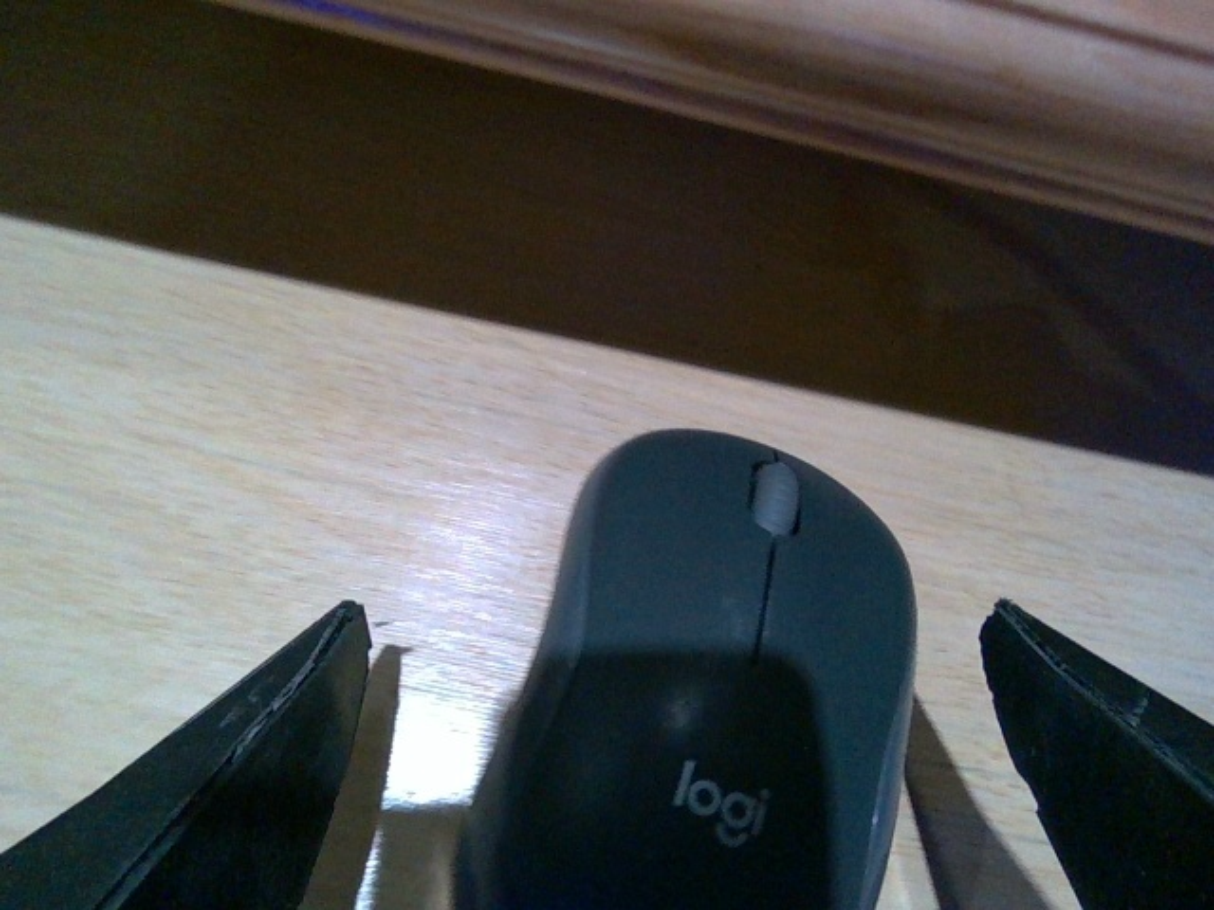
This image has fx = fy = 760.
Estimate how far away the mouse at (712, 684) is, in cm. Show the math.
Real size ≈ 5.0 cm
Edge pixels: (533, 664), (908, 707)
Size in the image = √((908 - 533)² + (707 - 664)²) = 377 px
Distance from the camera = focal length × real size / size in the image = 760 × 5.0 / 377 = 10.1 cm
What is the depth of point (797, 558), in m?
0.105
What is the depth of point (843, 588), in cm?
10.5
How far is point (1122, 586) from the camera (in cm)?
15.0
